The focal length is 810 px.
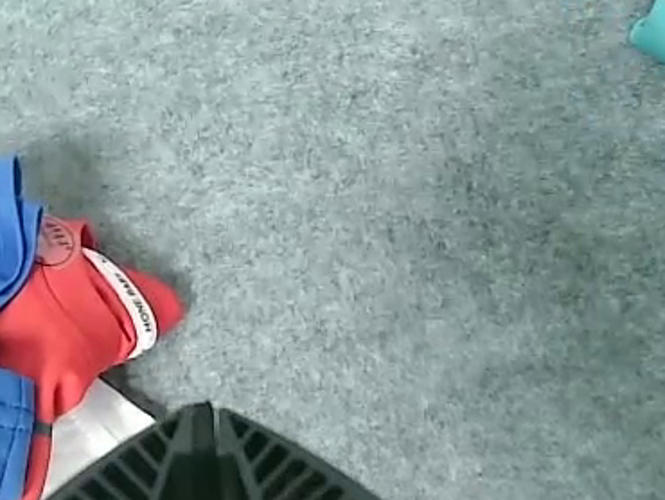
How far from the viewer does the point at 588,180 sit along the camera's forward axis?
31.5 cm

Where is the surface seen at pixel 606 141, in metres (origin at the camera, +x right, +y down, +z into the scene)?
(0.102, -0.040, 0.318)

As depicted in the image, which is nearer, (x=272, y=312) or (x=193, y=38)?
(x=272, y=312)

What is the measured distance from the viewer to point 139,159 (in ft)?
1.119

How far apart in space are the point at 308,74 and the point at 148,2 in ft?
0.269

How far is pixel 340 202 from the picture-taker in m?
0.326

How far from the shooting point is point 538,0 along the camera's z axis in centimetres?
33.5

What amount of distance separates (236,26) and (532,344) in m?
0.180

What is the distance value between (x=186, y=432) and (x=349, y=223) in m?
0.208

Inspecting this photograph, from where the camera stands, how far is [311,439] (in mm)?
305

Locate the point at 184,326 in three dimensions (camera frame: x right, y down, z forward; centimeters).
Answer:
(-5.9, 3.1, 32.1)

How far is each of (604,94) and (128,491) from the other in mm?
268

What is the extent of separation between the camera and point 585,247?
309 millimetres

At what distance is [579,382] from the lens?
298mm

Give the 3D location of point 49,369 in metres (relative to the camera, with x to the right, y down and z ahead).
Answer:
(-0.092, 0.039, 0.257)

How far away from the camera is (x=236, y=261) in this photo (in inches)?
12.81

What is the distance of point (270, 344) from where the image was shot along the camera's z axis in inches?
12.41

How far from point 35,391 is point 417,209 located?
0.518 feet

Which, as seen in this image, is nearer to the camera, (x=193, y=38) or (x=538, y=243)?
(x=538, y=243)

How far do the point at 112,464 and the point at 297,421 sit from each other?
0.201m
